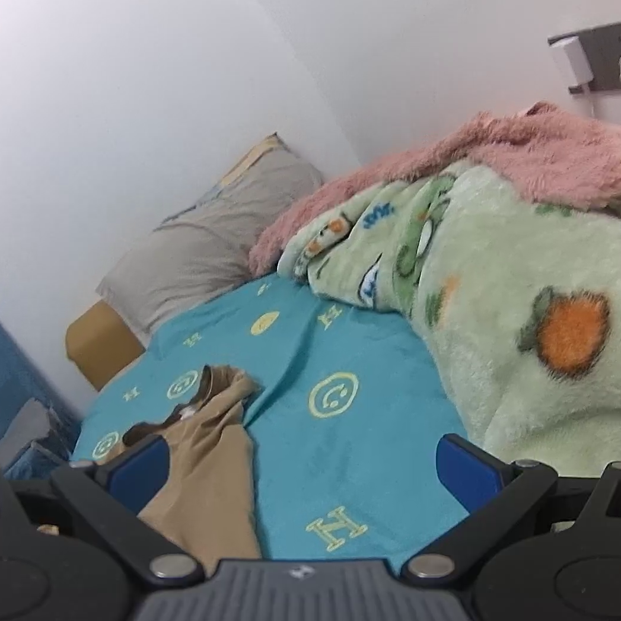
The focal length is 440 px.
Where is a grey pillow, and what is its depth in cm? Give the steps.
Pixel: (193, 257)
Edges: (120, 315), (312, 166)
Size in pixels = √((312 - 120)² + (315 - 166)²) = 243 px
Real size ≈ 67.4 cm
Depth = focal length · real size / size in pixels = 440 · 67.4 / 243 = 122.0 cm
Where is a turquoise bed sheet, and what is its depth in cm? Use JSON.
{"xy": [347, 417], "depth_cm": 50.7}
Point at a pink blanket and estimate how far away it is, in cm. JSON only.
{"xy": [561, 158], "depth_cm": 31.2}
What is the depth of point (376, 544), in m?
0.34
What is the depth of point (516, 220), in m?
0.31
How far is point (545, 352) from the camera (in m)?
0.21
